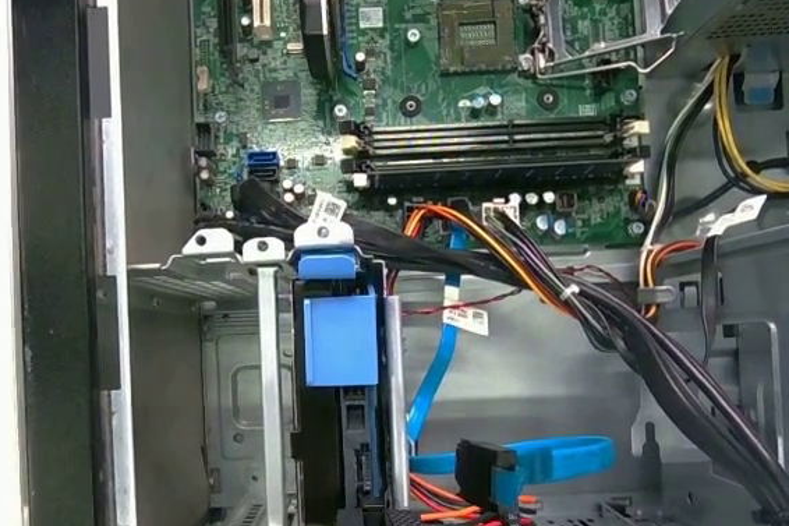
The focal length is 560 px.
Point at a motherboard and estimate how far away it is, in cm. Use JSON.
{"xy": [393, 96], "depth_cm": 30.5}
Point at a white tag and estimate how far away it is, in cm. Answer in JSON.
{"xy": [471, 320], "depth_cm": 25.8}
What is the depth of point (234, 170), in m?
0.304
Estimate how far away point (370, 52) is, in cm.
30.5
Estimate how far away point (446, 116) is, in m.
0.303
